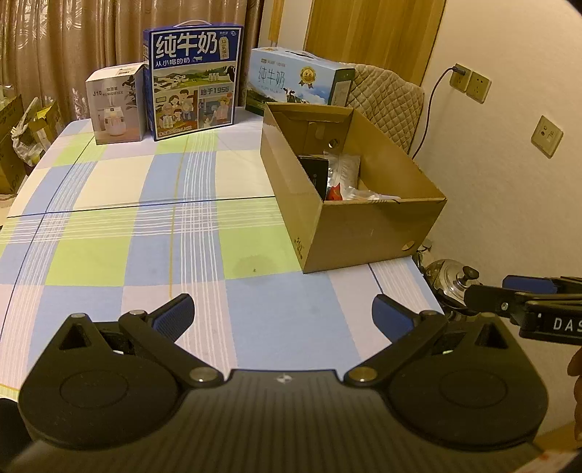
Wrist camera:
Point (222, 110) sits 656 mm from the camera.
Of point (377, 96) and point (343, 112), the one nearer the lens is point (343, 112).
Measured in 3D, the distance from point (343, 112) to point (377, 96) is 378 mm.
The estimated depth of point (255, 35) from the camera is 1264 mm.
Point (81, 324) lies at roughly 71 mm from the camera.
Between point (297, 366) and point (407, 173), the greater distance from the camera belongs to point (407, 173).
